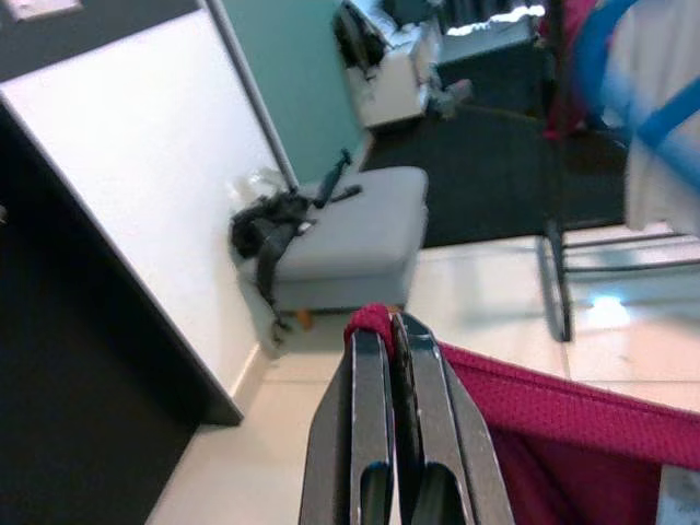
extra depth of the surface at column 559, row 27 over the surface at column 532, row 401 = 77.1 centimeters
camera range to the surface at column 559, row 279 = 117.9 centimeters
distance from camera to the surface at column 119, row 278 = 97.4 centimeters
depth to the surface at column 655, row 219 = 114.2 centimeters
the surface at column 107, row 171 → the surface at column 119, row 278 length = 23.7 centimeters
